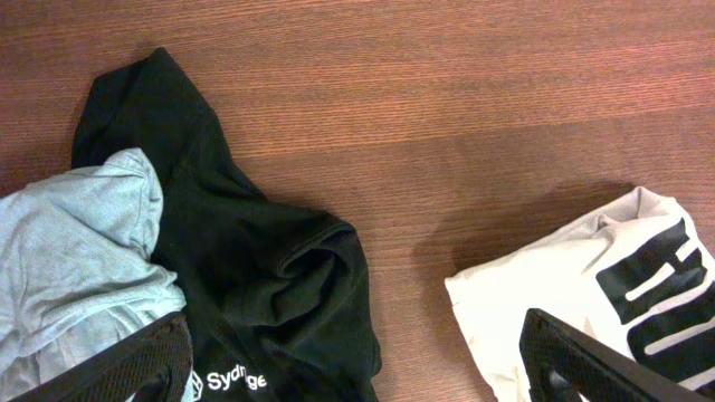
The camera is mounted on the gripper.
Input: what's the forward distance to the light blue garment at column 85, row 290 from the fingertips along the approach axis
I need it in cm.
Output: Approximately 11.5 cm.
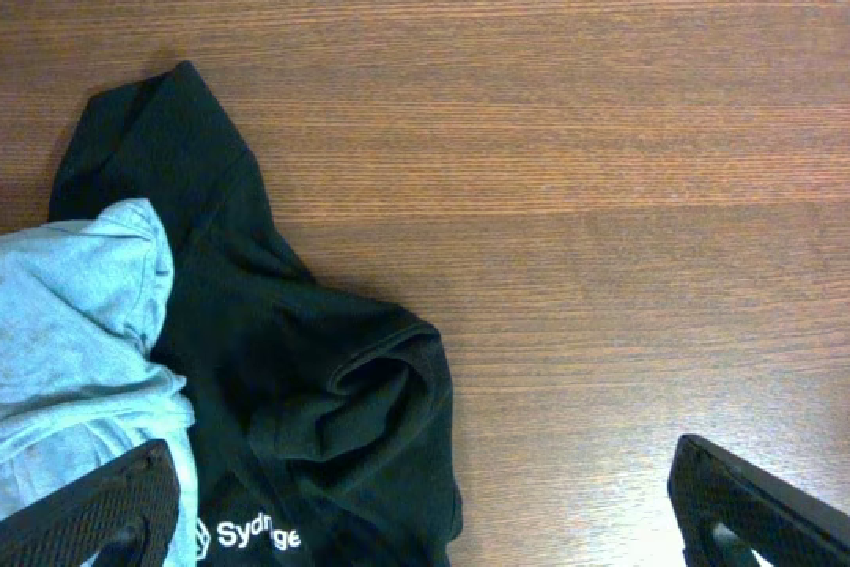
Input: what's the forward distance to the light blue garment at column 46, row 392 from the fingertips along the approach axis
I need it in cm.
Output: Approximately 11.8 cm.
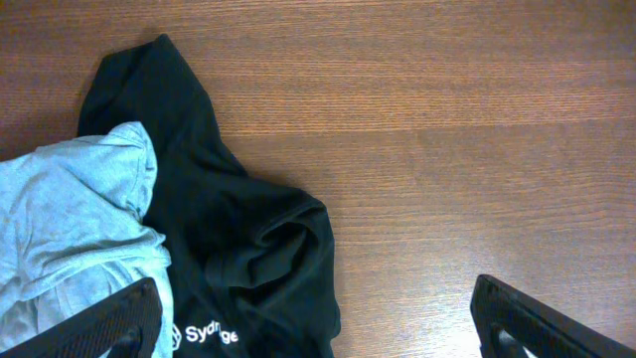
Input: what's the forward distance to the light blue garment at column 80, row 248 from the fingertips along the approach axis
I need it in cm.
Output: Approximately 11.8 cm.
